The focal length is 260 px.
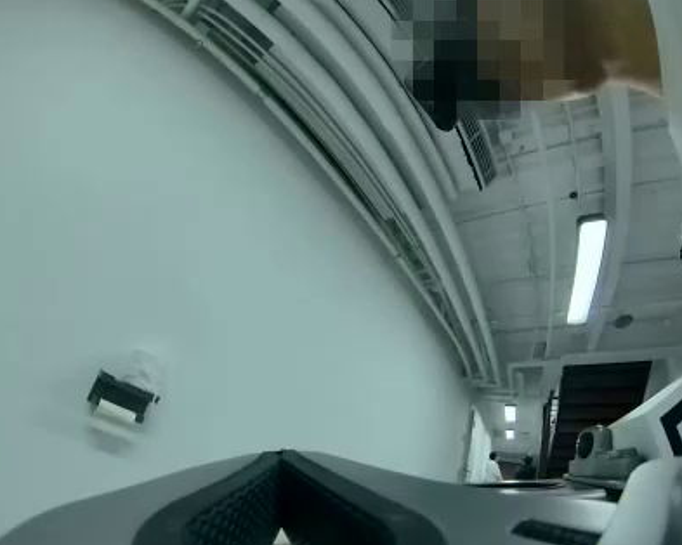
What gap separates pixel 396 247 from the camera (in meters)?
1.920

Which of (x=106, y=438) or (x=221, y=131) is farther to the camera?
(x=221, y=131)

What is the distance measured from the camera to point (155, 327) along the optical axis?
25.07 inches

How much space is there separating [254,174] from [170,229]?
523 millimetres

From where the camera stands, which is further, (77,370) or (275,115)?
(275,115)

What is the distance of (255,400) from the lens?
0.855 m

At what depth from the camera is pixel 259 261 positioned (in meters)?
1.042

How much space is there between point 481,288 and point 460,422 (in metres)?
1.992

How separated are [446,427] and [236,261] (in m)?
2.958

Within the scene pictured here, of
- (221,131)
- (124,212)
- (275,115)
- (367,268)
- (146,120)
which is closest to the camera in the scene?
(124,212)

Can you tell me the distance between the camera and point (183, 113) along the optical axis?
91.6 cm

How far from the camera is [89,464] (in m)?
0.359

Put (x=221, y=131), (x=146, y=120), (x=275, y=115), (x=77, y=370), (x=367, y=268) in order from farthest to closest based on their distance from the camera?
(x=367, y=268) → (x=275, y=115) → (x=221, y=131) → (x=146, y=120) → (x=77, y=370)

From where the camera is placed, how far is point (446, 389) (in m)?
2.777

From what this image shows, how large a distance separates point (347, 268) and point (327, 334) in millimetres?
449

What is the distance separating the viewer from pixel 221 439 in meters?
0.699

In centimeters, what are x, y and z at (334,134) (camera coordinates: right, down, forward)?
(-1.4, -76.7, 144.6)

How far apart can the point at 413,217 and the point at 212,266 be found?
1.207 metres

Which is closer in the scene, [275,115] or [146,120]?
[146,120]

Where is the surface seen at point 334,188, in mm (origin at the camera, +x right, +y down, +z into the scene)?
(-33, -529, 1681)

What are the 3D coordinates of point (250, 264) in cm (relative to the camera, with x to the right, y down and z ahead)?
(-35.2, -3.9, 100.4)

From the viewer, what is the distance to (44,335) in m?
0.378

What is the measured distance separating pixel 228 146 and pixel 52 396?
1.143 m
